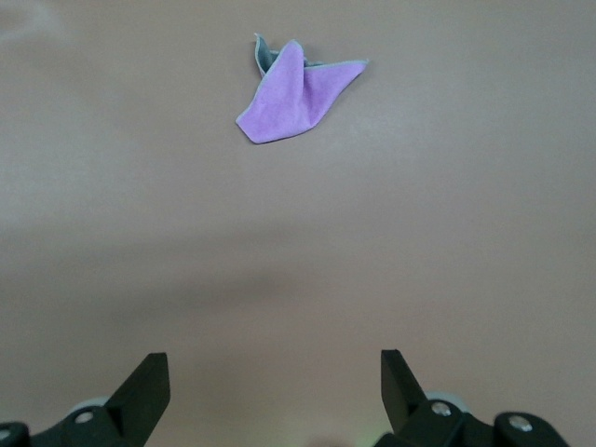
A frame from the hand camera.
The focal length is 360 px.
**Question:** How far off is the point at 186,388 from whoever took this picture? Answer in a sentence.
**Answer:** Relative to the camera, the point at 186,388 sits at a depth of 703 millimeters.

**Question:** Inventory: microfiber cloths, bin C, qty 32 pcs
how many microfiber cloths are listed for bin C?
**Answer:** Bin C is listed with 32 pcs of microfiber cloths.

**Question:** The towel located at 295,97 — depth? Answer in a sentence.
**Answer:** The camera's distance to the towel located at 295,97 comes out to 605 millimeters.

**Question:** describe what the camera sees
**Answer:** A crumpled purple cloth with a teal underside lies on a plain beige-grey surface, with two black gripper fingers at the bottom of the view.

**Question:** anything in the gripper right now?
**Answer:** No, the gripper is open and isn't holding or touching anything.

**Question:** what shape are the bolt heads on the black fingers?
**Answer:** Round

